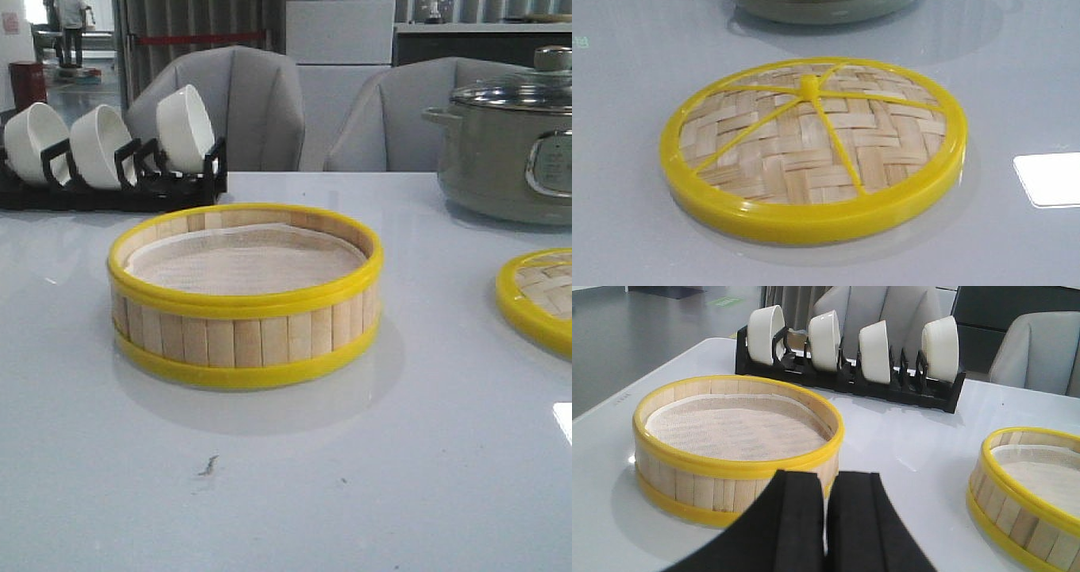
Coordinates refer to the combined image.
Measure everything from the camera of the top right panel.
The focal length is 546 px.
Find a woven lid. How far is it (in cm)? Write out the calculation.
Location: (813, 147)
Edge pixels: (660, 151), (966, 151)
Size in pixels = 966 - 660 = 306 px
Actual size ≈ 21.0 cm
Distance = focal length * actual size / size in pixels = 546 * 21.0 / 306 = 37.5 cm
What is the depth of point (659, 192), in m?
0.38
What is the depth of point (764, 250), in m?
0.33
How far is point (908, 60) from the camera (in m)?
0.52
